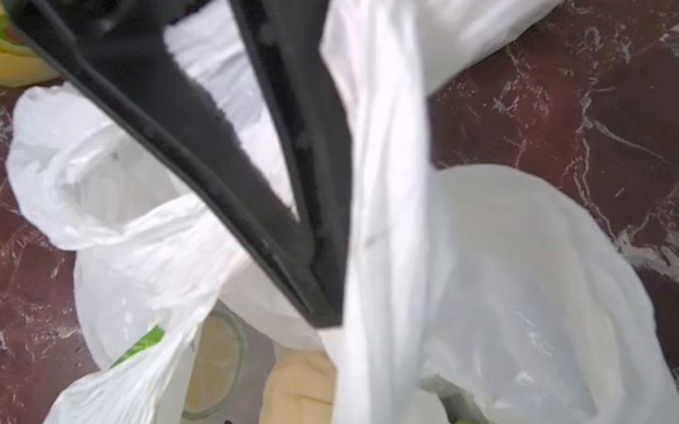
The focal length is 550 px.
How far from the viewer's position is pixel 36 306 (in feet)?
1.228

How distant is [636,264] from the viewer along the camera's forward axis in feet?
1.109

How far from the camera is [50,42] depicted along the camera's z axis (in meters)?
0.096

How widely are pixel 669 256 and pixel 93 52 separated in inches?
13.73

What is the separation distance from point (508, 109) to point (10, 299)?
36.2 centimetres

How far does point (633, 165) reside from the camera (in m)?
0.354

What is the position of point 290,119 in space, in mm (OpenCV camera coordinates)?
(-7, -13, 82)

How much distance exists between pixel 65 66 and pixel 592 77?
0.357 metres

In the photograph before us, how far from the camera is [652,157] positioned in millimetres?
354

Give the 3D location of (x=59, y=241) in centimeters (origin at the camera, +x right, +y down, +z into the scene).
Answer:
(-7.2, 0.7, 14.2)

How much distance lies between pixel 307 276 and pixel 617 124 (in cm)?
33.3

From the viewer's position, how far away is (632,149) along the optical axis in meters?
0.357

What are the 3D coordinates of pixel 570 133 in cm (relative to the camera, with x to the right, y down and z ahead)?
(15.3, -4.8, 36.4)

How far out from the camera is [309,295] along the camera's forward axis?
97 mm

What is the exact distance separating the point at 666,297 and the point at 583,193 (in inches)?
2.99

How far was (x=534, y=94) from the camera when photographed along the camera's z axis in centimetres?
37.4

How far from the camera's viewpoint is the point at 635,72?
370 mm
